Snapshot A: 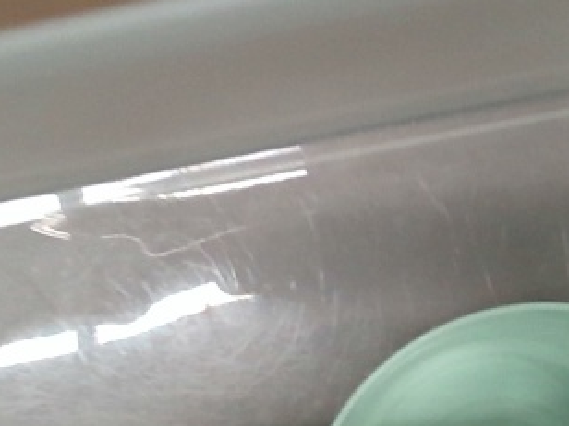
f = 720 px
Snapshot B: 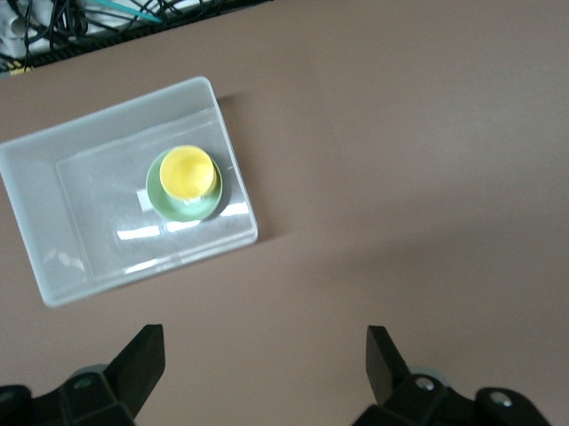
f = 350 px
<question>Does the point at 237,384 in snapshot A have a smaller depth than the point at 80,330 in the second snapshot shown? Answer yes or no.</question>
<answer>yes</answer>
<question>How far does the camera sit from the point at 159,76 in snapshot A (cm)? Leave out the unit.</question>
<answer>15.6</answer>
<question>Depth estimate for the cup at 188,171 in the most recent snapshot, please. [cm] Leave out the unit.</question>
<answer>51.1</answer>
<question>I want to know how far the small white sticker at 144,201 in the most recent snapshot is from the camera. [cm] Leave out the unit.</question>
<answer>58.2</answer>
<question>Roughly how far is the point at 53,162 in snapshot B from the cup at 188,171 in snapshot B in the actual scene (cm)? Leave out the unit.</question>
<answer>26.1</answer>
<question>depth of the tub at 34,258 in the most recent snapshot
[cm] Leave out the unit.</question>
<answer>49.7</answer>
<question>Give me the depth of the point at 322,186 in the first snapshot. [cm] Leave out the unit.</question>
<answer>22.4</answer>
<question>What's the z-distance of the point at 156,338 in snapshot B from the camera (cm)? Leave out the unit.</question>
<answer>14.2</answer>
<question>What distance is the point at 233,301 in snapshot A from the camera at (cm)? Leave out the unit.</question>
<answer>22.4</answer>
